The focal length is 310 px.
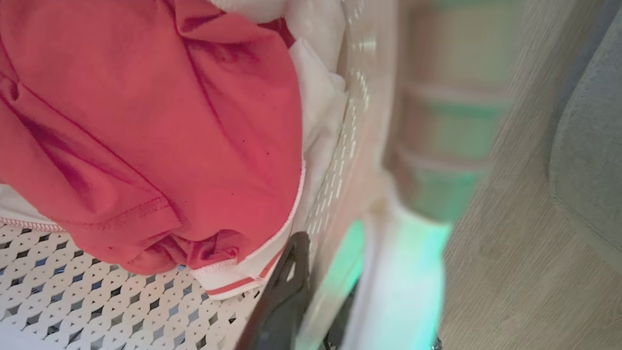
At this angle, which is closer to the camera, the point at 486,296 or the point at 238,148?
the point at 238,148

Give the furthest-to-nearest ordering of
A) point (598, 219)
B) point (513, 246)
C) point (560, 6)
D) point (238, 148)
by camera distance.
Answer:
point (513, 246), point (560, 6), point (598, 219), point (238, 148)

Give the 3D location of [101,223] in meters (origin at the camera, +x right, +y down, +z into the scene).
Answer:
(-0.106, 0.025, 0.158)

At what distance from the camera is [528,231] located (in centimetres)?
40.6

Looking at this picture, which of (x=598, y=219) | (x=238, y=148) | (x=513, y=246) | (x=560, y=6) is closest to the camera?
(x=238, y=148)

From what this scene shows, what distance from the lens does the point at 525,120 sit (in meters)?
0.36

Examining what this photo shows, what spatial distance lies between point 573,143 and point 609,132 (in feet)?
0.08

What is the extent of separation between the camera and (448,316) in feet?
1.52

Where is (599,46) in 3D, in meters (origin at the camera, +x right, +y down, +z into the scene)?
(0.227, -0.102, 0.238)

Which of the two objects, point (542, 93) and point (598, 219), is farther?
point (542, 93)

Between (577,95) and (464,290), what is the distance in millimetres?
309

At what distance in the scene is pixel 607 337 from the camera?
46.7 cm

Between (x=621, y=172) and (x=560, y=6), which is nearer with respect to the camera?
(x=621, y=172)

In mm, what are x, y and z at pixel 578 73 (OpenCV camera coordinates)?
(223, -85, 254)

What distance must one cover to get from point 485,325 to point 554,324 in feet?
0.36

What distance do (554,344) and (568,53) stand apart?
438mm

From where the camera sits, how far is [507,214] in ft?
1.31

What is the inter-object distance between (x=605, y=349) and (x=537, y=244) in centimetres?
26.5

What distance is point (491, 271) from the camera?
0.43 m

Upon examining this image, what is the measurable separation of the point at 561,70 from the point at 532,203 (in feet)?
0.53

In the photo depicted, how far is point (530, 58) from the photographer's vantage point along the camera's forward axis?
0.34 m

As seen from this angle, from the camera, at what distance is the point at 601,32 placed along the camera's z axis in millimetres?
248

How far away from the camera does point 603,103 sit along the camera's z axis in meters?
0.21
